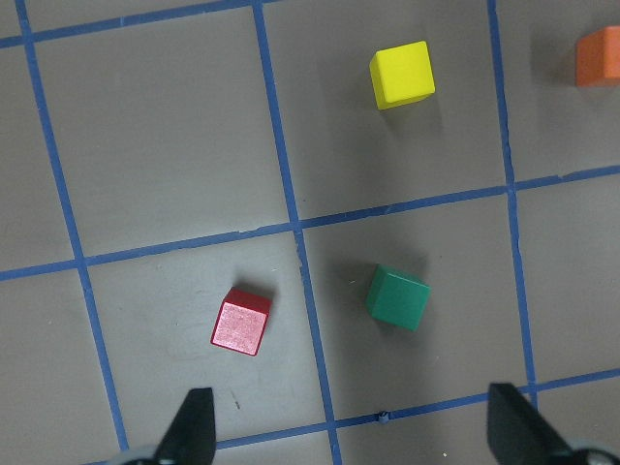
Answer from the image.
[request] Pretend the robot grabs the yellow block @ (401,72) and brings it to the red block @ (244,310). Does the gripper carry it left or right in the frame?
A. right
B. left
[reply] B. left
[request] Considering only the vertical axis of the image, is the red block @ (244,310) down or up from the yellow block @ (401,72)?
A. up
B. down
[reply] B. down
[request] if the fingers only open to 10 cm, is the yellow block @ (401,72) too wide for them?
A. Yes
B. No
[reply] B. No
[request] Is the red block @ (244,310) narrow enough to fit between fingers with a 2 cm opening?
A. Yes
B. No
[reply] B. No
